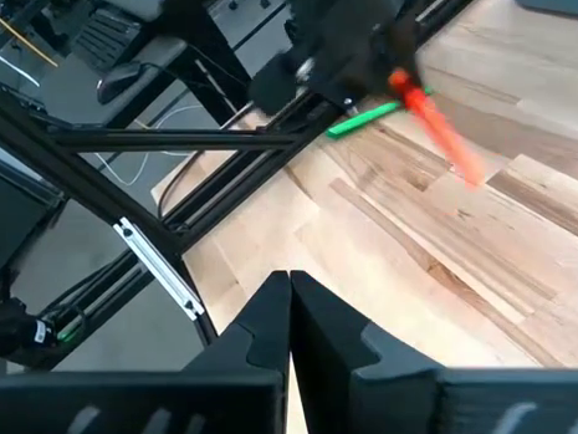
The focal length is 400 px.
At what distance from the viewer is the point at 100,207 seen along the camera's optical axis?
463 mm

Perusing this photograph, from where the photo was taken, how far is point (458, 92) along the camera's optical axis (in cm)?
49.5

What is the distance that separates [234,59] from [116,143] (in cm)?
57.0

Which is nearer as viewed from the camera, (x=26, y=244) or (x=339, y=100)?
(x=339, y=100)

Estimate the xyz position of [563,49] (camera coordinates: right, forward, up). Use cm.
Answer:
(29.4, 46.0, 18.1)

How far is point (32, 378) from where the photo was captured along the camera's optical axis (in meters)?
0.03

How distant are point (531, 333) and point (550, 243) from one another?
3.20 inches

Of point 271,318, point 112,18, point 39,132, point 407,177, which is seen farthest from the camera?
point 112,18

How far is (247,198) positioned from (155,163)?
1940mm

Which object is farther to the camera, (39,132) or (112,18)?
(112,18)

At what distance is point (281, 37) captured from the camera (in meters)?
2.63

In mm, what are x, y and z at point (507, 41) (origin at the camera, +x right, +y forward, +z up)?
(259, 502, 209)

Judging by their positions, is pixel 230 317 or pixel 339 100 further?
pixel 339 100

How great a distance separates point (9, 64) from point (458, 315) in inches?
113.14

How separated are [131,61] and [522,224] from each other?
80.1cm

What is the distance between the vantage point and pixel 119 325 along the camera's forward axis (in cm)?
182.9

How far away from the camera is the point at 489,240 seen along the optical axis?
381 millimetres

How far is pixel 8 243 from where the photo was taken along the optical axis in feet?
8.38

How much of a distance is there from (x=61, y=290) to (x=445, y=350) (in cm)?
235.4

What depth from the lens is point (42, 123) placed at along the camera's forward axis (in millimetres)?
387

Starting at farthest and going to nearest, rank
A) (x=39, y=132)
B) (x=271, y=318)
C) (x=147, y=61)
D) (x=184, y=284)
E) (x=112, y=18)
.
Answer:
1. (x=112, y=18)
2. (x=147, y=61)
3. (x=184, y=284)
4. (x=39, y=132)
5. (x=271, y=318)

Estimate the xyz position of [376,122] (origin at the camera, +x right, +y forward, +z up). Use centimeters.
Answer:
(11.0, 53.1, 12.2)

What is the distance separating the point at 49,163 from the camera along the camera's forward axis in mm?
405
